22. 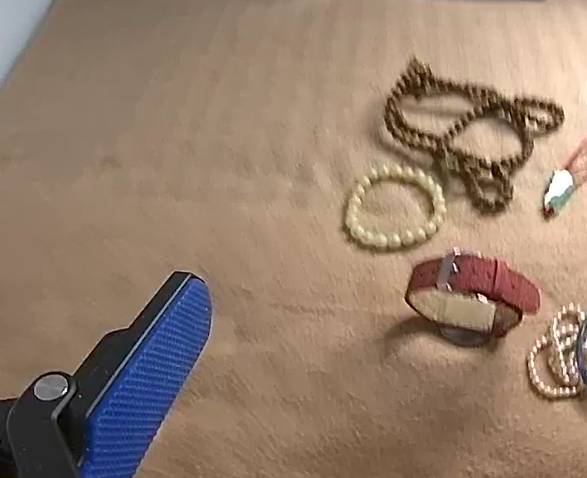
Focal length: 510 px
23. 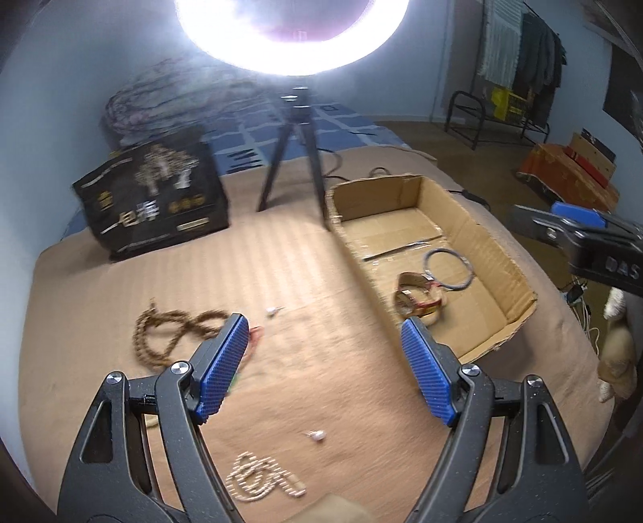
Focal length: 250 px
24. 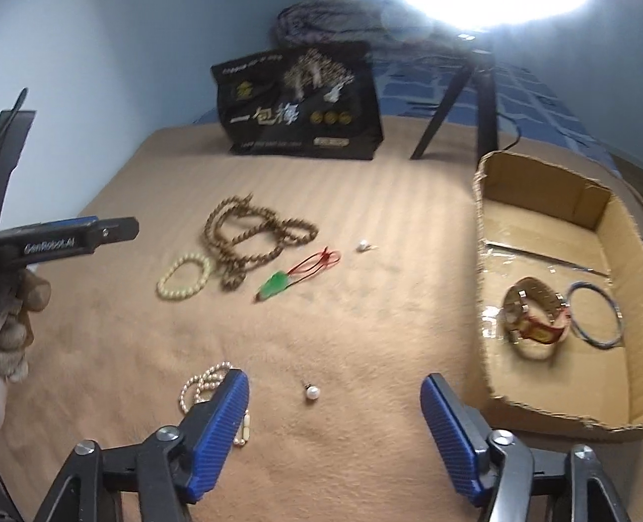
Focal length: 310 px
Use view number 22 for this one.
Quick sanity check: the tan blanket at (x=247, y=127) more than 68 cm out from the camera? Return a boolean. False
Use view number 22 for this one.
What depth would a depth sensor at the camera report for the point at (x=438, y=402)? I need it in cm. 24.3 cm.
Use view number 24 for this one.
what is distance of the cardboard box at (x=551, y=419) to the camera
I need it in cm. Roughly 10.6 cm from the viewpoint.
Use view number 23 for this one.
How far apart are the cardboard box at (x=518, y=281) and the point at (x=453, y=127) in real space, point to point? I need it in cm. approx 206.8 cm
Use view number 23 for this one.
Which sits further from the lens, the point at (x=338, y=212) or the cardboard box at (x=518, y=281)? The point at (x=338, y=212), it's more distant.
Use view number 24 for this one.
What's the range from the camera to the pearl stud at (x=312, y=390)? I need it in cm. 19.4 cm.
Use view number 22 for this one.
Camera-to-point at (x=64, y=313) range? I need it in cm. 30.3 cm.
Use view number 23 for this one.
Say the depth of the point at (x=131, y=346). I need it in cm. About 22.4 cm.
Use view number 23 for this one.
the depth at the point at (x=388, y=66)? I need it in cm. The camera is 137.4 cm from the point at (x=388, y=66).
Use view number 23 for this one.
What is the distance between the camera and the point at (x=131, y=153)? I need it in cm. Around 24.3 cm.
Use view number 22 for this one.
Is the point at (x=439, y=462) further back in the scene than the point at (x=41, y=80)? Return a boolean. False
